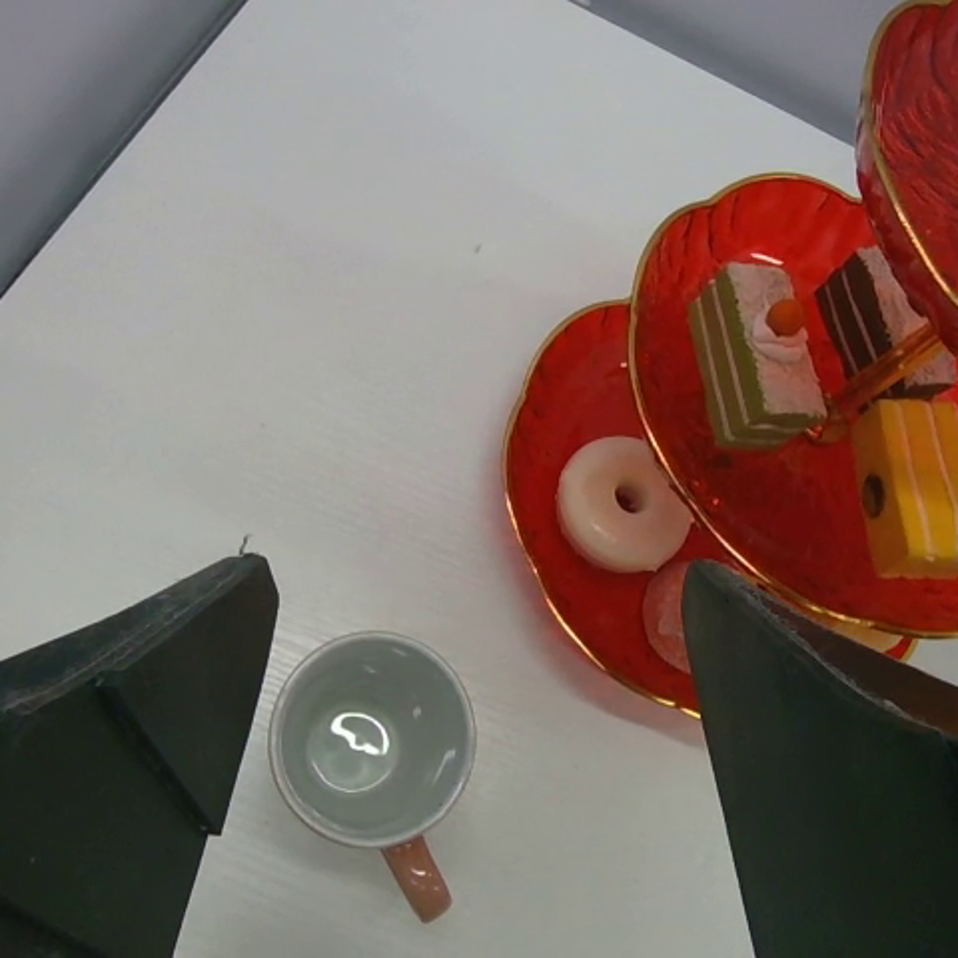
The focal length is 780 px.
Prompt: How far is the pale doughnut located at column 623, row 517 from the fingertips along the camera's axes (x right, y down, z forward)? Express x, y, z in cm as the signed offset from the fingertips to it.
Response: (6.4, -0.1, 23.1)

